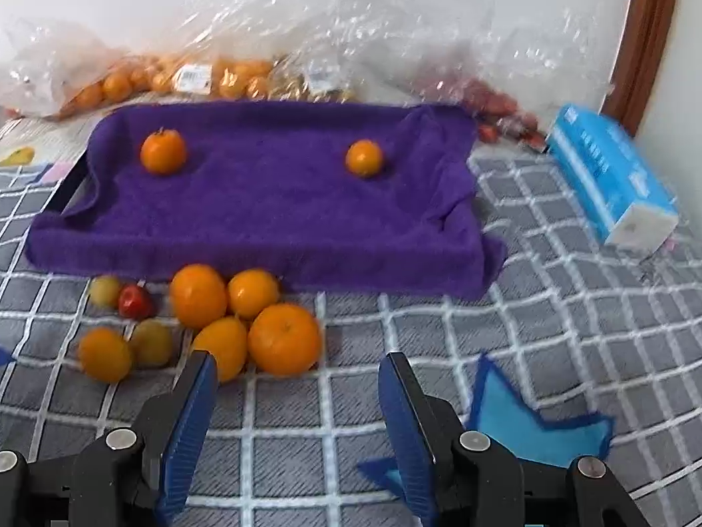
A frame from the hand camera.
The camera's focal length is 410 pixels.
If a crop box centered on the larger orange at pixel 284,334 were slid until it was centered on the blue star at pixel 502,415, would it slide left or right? right
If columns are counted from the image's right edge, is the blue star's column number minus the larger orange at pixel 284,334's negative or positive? negative
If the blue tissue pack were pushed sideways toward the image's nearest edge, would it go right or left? right
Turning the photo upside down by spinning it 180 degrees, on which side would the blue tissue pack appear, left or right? left
